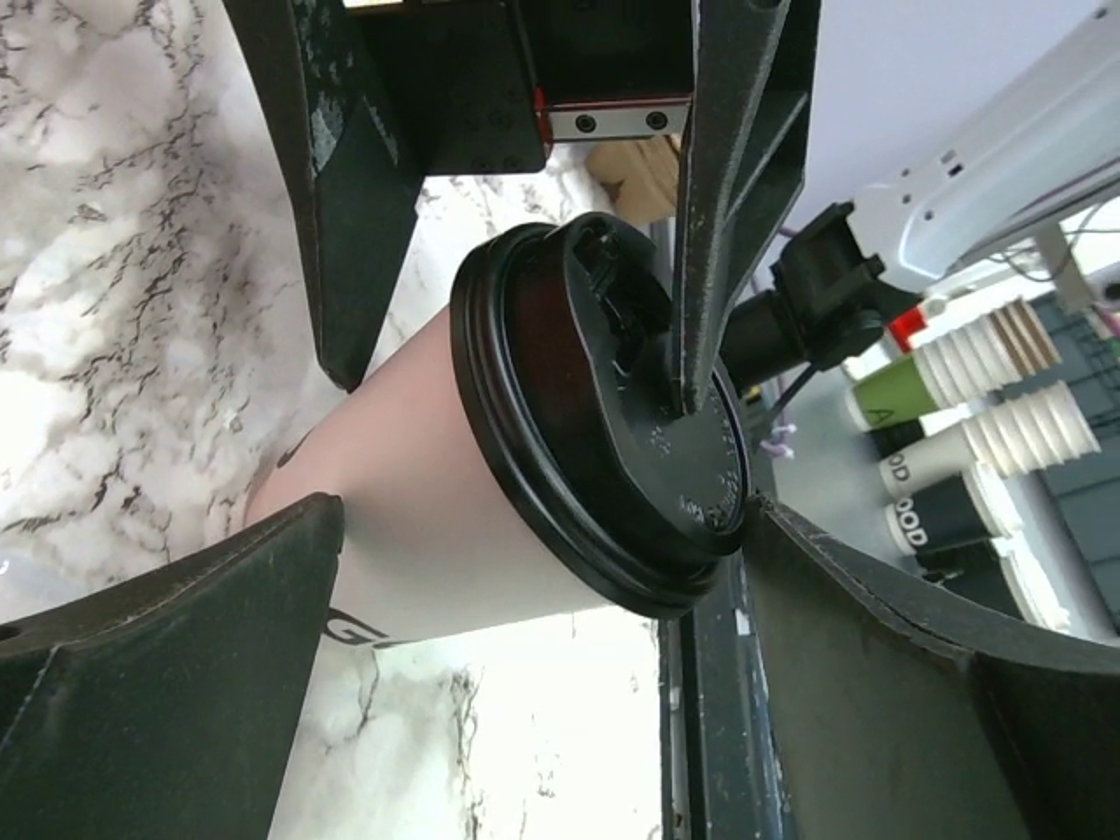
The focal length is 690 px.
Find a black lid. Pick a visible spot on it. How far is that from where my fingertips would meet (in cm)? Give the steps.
Where the fingertips would meet: pixel (535, 514), depth ~ 14.9 cm
Black lid: pixel (627, 485), depth ~ 12.1 cm
Ahead = object depth - fingertip depth = 12.1 - 14.9 = -2.8 cm
Right of the fingertips ~ 1.7 cm
Down from the fingertips ~ -0.9 cm
Total distance = sqrt(ahead**2 + right**2 + down**2) = sqrt((-2.8)**2 + 1.7**2 + (-0.9)**2) = 3.4 cm
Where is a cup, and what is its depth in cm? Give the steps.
Pixel: (966, 508)
Edges: (896, 545), (1006, 493)
Apparent size = sqrt((1006 - 896)**2 + (545 - 493)**2) = 122 px
Actual size ~ 12.9 cm
Distance = focal length * actual size / apparent size = 690 * 12.9 / 122 = 73.0 cm
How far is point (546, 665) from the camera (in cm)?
26.0
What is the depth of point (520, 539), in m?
0.13
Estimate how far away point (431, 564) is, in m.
0.14
